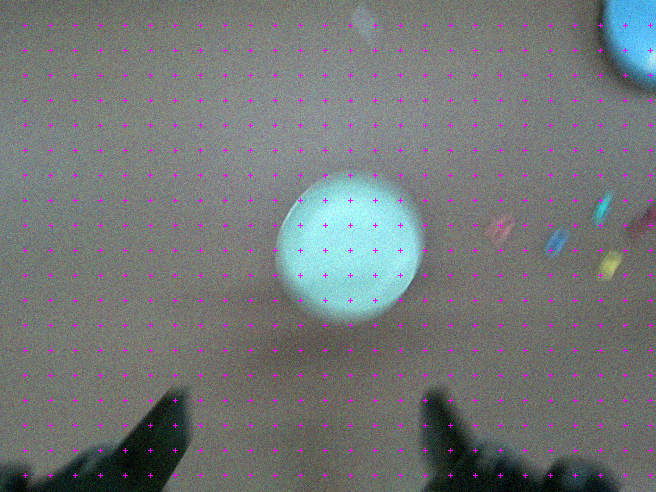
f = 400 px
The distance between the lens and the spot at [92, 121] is 55.3 centimetres.
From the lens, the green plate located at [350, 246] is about 57.5 centimetres away.
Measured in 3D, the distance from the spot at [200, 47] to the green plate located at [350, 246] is 34.3 centimetres.
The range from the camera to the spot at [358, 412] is 61.8 centimetres.
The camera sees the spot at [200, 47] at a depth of 54.0 centimetres.
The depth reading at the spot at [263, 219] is 57.4 centimetres.
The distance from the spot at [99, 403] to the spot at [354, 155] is 54.5 centimetres.
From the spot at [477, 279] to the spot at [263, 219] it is 32.5 centimetres.
